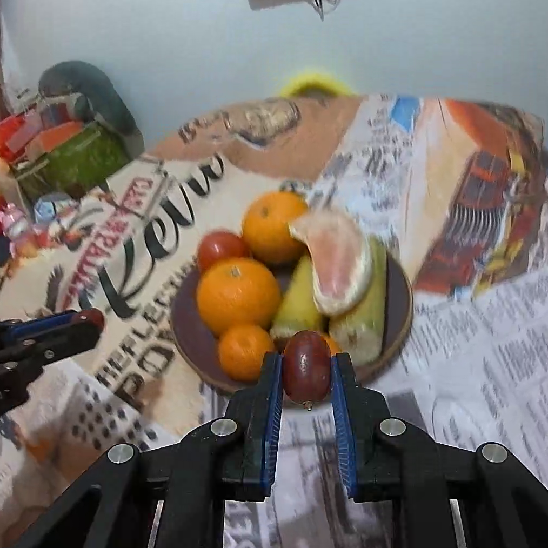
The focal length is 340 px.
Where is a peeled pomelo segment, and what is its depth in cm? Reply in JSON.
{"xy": [338, 245], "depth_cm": 22.7}
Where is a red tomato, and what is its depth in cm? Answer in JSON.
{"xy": [218, 245], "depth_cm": 27.5}
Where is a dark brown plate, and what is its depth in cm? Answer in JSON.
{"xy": [196, 343], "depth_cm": 23.9}
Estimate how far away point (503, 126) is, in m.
0.400
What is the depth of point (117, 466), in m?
0.061
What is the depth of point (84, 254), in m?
0.352
